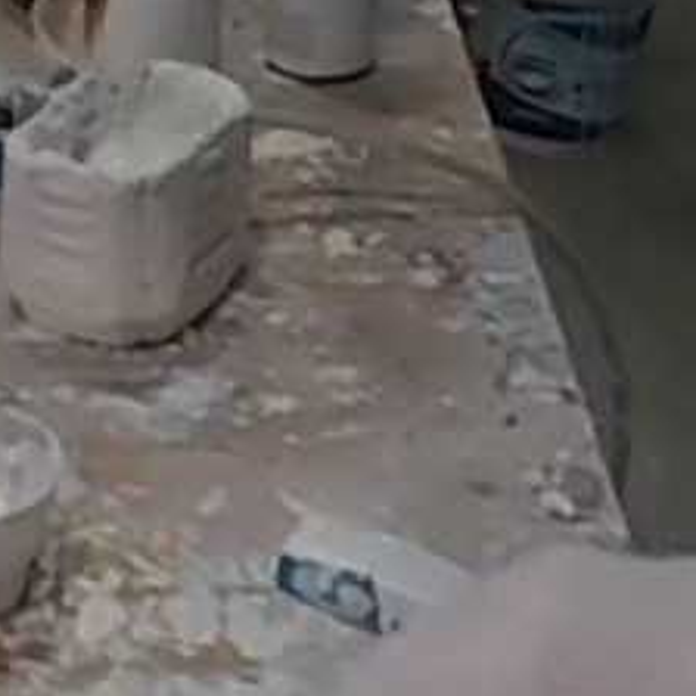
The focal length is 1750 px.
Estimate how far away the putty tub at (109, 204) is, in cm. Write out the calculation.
Endpoints: (150, 62), (150, 344)
Physical size: about 11.9 cm
Size in pixels = 344 - 62 = 282 px
Depth = focal length * physical size / size in pixels = 1750 * 11.9 / 282 = 73.8 cm
